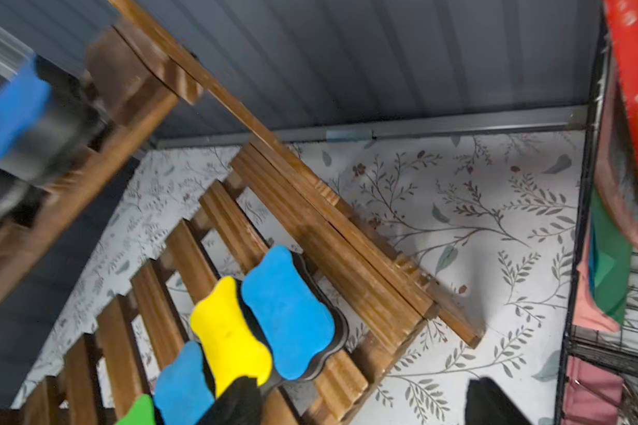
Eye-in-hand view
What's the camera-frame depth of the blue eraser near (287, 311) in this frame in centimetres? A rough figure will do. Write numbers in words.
twenty centimetres
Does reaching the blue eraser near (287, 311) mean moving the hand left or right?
left
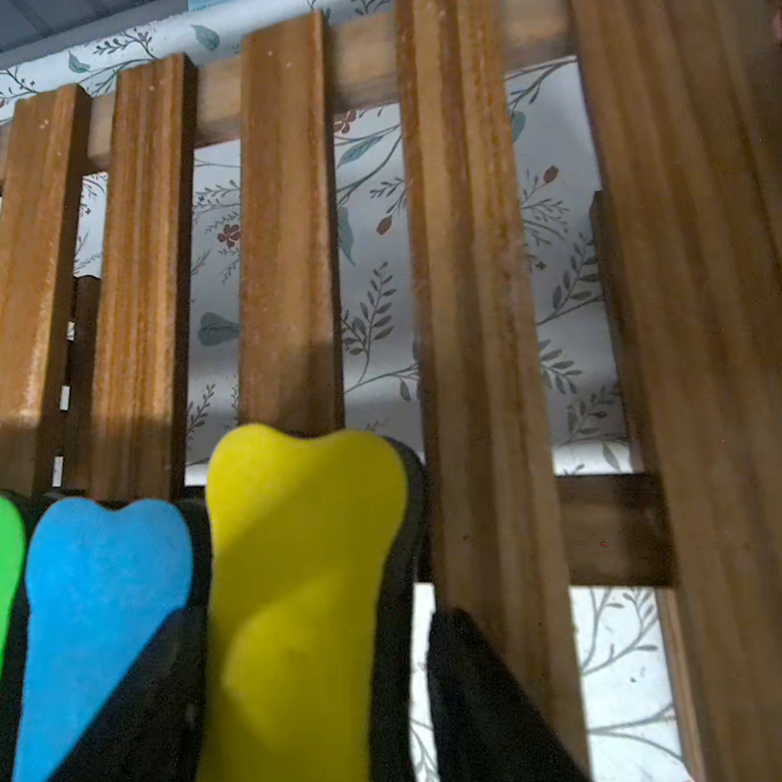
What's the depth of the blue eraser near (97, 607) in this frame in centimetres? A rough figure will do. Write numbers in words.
ten centimetres
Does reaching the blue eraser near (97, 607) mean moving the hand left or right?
left
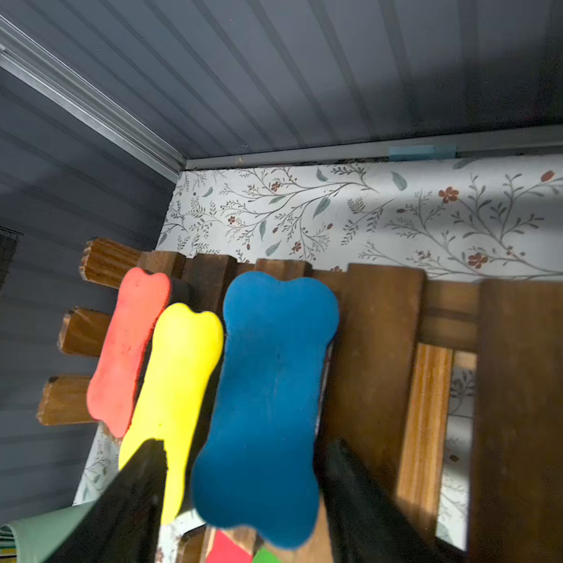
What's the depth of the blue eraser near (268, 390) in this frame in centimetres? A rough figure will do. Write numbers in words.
ten centimetres
